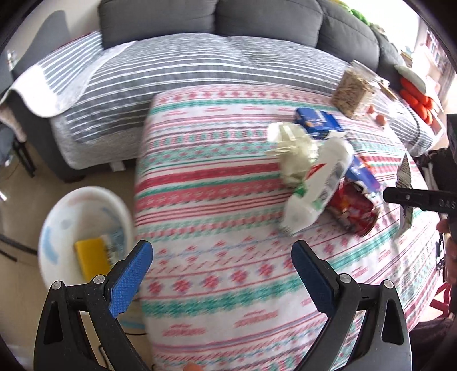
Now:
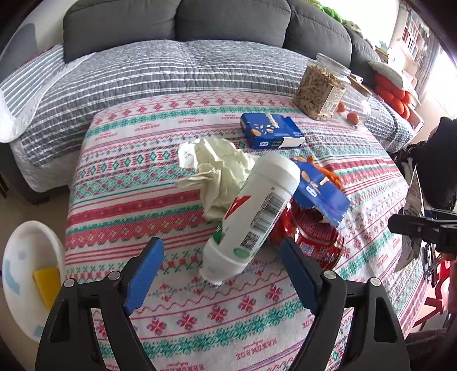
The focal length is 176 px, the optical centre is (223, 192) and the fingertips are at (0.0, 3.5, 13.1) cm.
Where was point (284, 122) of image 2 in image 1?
[328, 118]
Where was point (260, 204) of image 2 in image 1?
[330, 169]
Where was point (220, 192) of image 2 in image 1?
[297, 163]
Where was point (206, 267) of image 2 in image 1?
[290, 217]
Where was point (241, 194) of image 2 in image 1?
[317, 163]
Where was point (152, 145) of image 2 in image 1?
[224, 125]
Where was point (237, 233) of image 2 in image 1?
[314, 190]
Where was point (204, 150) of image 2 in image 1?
[283, 131]
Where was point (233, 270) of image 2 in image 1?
[310, 218]
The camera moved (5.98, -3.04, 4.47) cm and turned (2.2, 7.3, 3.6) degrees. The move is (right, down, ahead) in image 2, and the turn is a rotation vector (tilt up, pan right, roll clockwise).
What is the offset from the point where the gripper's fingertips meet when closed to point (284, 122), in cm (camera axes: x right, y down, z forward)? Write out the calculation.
Match in image 1: (328, 118)
Lens distortion: too large to triangulate
Depth by eye ≈ 26.0 cm
Right of the camera ≈ 10.0 cm
Down from the camera ≈ -11.5 cm
From the fingertips = (right, down, depth) - fingertips = (10.0, -11.5, 26.0) - (0.0, 3.5, 13.1) = (10.0, -15.0, 12.9) cm
Is that point where the fingertips would close? no
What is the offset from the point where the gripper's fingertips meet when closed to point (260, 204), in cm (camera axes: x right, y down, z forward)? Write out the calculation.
Match in image 1: (330, 169)
Lens distortion: too large to triangulate
Depth by eye ≈ 11.4 cm
Right of the camera = (x - centre x) * depth / focal length = (260 - 223) * 11.4 / 176 = 2.4 cm
Down from the camera = (y - centre y) * depth / focal length = (204 - 192) * 11.4 / 176 = 0.8 cm
From the fingertips = (right, down, depth) - fingertips = (2.4, 0.8, 11.4) - (0.0, 3.5, 13.1) = (2.4, -2.7, -1.7) cm
Is that point where the fingertips would close? no
